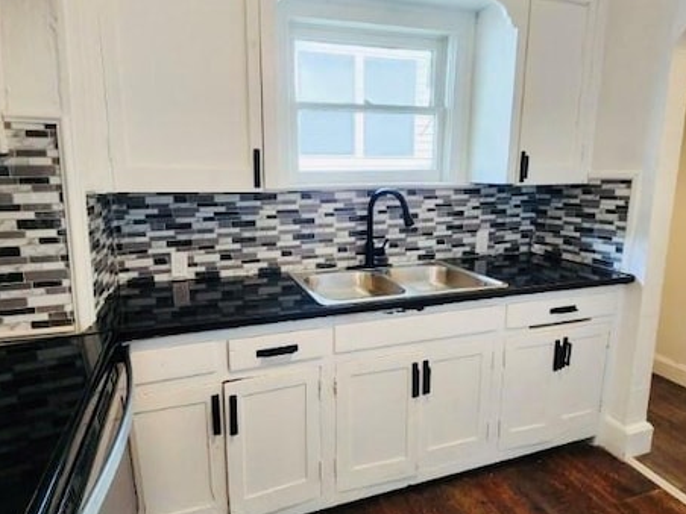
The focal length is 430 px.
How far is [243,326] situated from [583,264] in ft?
6.04

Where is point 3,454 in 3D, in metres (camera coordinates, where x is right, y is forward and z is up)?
(-0.60, 0.75, -0.35)

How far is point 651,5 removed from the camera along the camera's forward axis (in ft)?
6.33

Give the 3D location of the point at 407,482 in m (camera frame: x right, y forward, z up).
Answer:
(0.27, 1.92, -0.98)

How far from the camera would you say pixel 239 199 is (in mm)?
1941

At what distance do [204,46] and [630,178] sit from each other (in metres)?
1.96

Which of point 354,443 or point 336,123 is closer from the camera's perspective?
point 354,443

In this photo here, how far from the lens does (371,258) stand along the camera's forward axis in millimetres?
2161

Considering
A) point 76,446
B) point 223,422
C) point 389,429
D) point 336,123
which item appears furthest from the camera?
point 336,123

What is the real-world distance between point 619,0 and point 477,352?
1.78 metres

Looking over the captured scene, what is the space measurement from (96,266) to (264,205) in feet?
2.56

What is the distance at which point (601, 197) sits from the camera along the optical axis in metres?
2.23

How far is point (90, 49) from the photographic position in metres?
1.36

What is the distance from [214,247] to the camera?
1.94m

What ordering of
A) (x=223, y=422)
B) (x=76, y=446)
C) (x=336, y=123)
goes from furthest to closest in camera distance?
(x=336, y=123) → (x=223, y=422) → (x=76, y=446)

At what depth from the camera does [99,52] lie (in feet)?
4.54

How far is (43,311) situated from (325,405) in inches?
39.6

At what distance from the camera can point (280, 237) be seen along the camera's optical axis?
205cm

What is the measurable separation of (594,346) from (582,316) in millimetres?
192

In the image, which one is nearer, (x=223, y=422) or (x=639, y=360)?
(x=223, y=422)

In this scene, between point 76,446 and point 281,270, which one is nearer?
point 76,446

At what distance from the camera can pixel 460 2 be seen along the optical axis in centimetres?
205

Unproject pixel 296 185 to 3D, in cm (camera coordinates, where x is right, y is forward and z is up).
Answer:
(-22, 195, 33)
